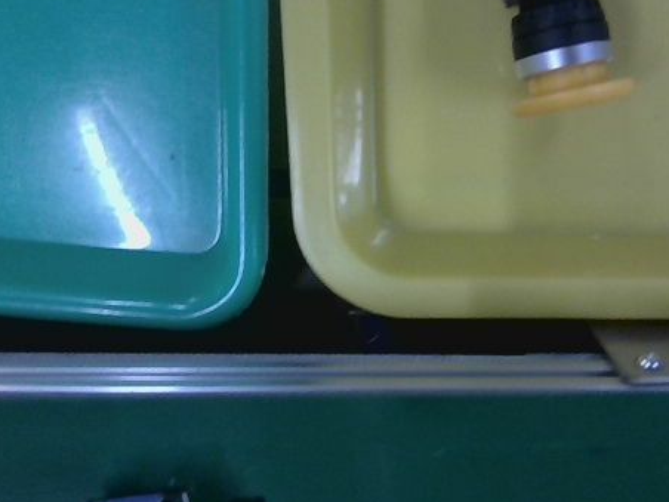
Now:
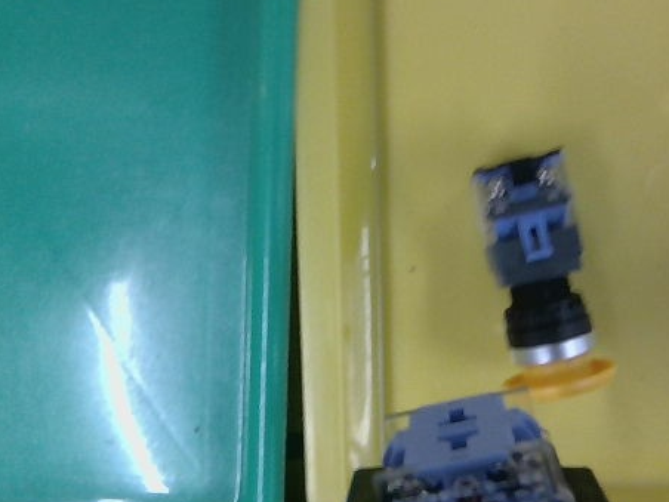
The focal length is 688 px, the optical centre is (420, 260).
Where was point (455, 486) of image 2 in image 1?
moved
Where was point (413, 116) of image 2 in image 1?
out of view
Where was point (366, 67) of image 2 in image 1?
out of view
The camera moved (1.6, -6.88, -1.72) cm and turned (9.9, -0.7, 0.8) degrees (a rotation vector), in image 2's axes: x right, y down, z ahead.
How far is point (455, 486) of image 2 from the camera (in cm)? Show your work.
Same point in image 1: it moved, so can't triangulate
Depth ≈ 12.9 cm
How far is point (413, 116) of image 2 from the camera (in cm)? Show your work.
Same point in image 1: out of view, so can't triangulate
Depth ≈ 25.2 cm
